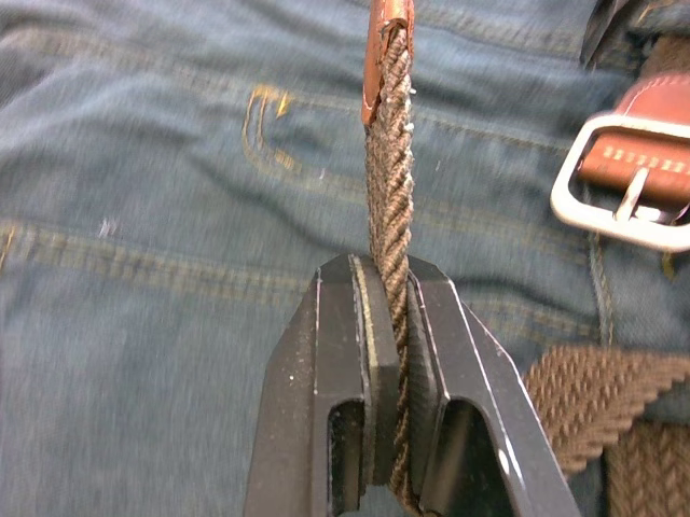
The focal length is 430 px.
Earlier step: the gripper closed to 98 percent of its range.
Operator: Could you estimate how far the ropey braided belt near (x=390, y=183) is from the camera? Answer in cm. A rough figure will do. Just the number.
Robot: 8
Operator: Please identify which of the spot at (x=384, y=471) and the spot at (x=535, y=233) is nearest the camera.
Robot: spot at (x=384, y=471)
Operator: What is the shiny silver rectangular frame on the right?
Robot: A belt buckle
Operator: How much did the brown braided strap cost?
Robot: Can't tell from the photo
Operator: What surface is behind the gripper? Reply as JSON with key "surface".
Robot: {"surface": "blue denim"}
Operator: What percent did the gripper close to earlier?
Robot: 98 percent
